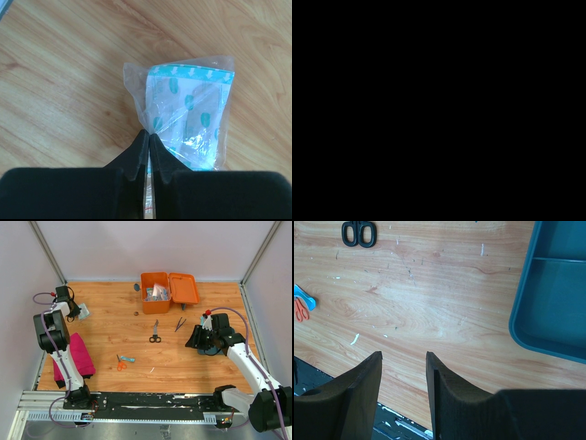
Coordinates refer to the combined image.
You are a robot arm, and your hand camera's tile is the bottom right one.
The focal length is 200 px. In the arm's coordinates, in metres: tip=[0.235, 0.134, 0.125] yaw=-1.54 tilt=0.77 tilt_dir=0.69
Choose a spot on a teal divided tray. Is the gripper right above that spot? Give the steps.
Teal divided tray: at (566, 289)
Where the gripper would land: (452, 324)
Error right in the image ≈ 0.103 m
Error up in the image ≈ 0.046 m
Image right, in the arm's axes = (cos(yaw), sin(yaw)) = (cos(-1.54), sin(-1.54)) = (0.031, -1.000)
Image up, in the arm's axes = (-sin(yaw), cos(yaw)) = (1.000, 0.031)
Move = error right × image right + error up × image up = 0.103 × (0.031, -1.000) + 0.046 × (1.000, 0.031) = (0.049, -0.102) m
New position = tip + move = (0.235, 0.134) + (0.049, -0.102) = (0.284, 0.032) m
Distance to move = √(0.049² + (-0.102)²) = 0.113 m
Lined up (within 0.02 m)? 0.113 ≥ 0.02, so no
